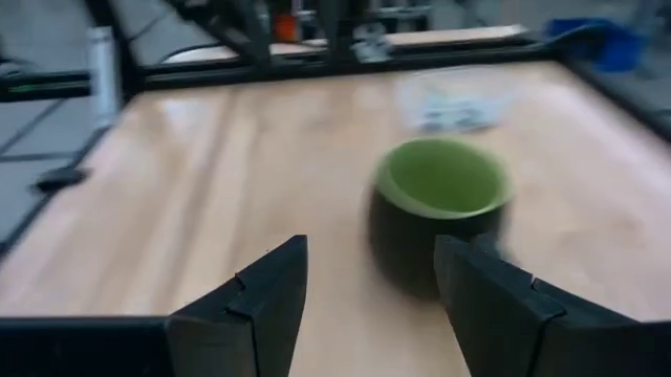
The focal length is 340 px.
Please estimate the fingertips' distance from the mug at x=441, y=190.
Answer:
0.173 m.
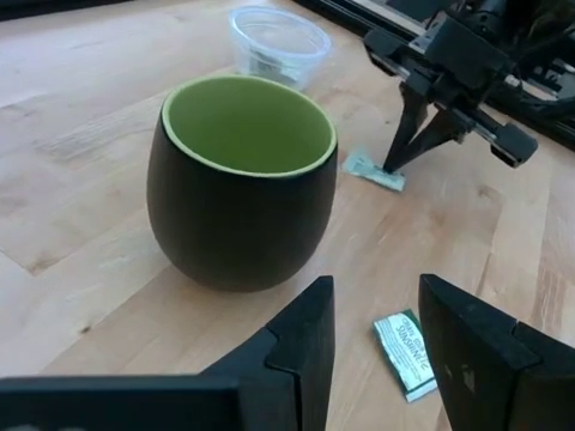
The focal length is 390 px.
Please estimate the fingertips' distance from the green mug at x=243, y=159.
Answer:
0.157 m.
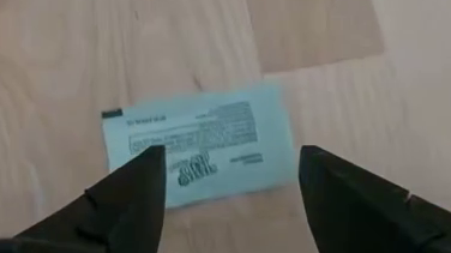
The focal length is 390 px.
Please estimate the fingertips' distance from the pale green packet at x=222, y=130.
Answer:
0.022 m.
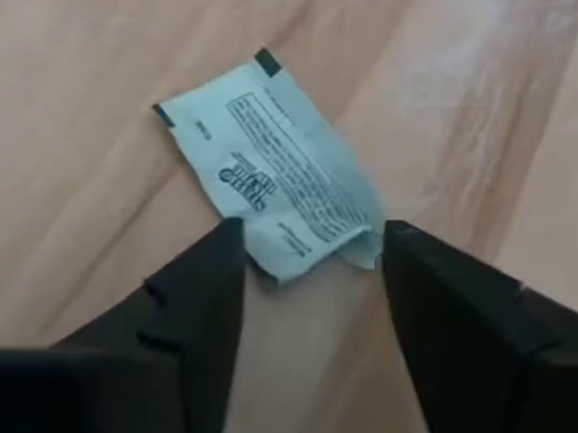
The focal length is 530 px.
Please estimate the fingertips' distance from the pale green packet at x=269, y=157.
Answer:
0.021 m.
